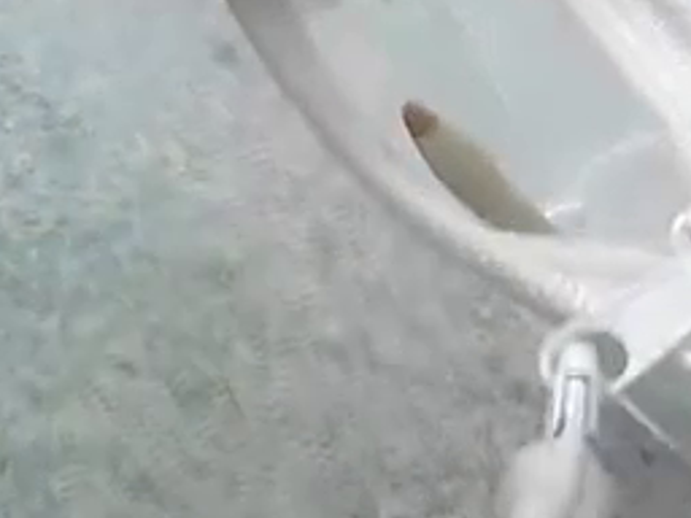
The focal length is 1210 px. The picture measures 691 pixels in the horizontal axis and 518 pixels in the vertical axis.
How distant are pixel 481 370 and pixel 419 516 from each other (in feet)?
0.199

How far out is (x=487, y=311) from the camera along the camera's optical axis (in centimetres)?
37.3

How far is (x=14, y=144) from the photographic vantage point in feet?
1.514

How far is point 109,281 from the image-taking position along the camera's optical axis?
1.283 feet

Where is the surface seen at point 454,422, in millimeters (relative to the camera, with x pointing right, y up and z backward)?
(29, -45, -331)

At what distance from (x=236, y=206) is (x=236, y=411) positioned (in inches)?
4.12

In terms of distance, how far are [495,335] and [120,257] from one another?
0.402 ft

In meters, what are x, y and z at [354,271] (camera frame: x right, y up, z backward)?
(0.003, -0.004, -0.392)

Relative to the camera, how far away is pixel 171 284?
38.9 cm

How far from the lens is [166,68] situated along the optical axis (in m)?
0.509

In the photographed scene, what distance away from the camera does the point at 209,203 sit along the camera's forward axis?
42.6 cm

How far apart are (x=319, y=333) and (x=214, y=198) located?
0.277ft

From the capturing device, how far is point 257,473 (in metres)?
0.317

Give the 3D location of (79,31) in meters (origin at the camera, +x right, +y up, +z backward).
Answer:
(-0.108, 0.094, -0.538)

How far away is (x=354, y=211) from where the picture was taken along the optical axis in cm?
42.2

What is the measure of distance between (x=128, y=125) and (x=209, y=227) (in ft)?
0.254

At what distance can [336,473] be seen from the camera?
316 mm
